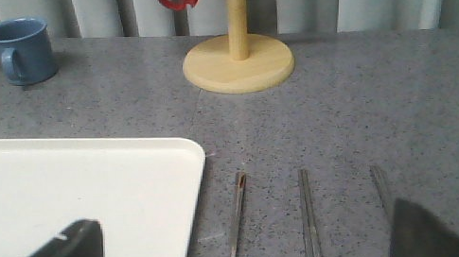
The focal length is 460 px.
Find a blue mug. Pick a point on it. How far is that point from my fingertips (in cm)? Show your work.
Where the fingertips would meet: at (253, 250), depth ≈ 11.7 cm
Blue mug: at (20, 41), depth ≈ 57.6 cm
Forward = object depth − fingertip depth = 57.6 − 11.7 = 45.9 cm
Right of the fingertips ≈ -27.4 cm
Down from the fingertips ≈ -13.2 cm
Straight-line distance = √(forward² + right² + down²) = √(45.9² + (-27.4)² + (-13.2)²) = 55.1 cm
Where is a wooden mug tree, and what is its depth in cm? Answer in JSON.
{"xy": [237, 62], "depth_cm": 61.0}
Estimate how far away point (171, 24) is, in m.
0.722
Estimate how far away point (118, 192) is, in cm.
43.7
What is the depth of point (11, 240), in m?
0.395
